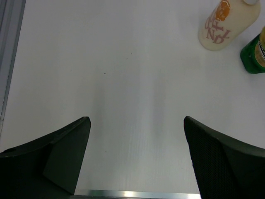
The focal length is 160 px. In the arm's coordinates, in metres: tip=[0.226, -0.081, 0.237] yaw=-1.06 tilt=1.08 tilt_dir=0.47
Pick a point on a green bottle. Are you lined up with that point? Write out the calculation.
Green bottle: at (253, 54)
Where the gripper would land if it went straight down: (130, 128)
Error right in the image: about 0.281 m
Error up in the image: about 0.164 m
Image right, in the arm's axes = (cos(yaw), sin(yaw)) = (cos(-1.06), sin(-1.06)) = (0.489, -0.872)
Image up, in the arm's axes = (-sin(yaw), cos(yaw)) = (0.872, 0.489)
Move = error right * image right + error up * image up = 0.281 * (0.489, -0.872) + 0.164 * (0.872, 0.489) = (0.280, -0.165) m
Goal = tip + move = (0.226, -0.081) + (0.280, -0.165) = (0.506, -0.246) m
Length of the move = sqrt(0.280^2 + (-0.165)^2) = 0.325 m
Lined up (within 0.02 m)? 0.325 >= 0.02, so no
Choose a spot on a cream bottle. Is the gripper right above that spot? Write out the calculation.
Cream bottle: at (225, 25)
Where the gripper would land if it went straight down: (130, 128)
Error right in the image: about 0.184 m
Error up in the image: about 0.196 m
Image right, in the arm's axes = (cos(yaw), sin(yaw)) = (cos(-1.06), sin(-1.06)) = (0.489, -0.872)
Image up, in the arm's axes = (-sin(yaw), cos(yaw)) = (0.872, 0.489)
Move = error right * image right + error up * image up = 0.184 * (0.489, -0.872) + 0.196 * (0.872, 0.489) = (0.261, -0.065) m
Goal = tip + move = (0.226, -0.081) + (0.261, -0.065) = (0.487, -0.146) m
Length of the move = sqrt(0.261^2 + (-0.065)^2) = 0.269 m
Lined up (within 0.02 m)? 0.269 >= 0.02, so no
